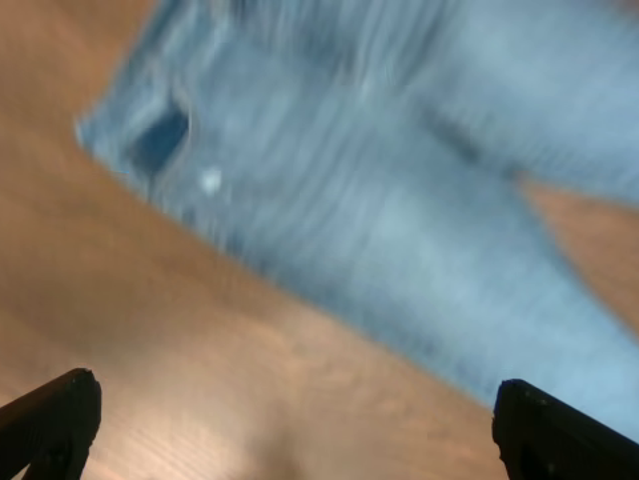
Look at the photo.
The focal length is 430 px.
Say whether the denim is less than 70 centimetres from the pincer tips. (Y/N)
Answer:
Y.
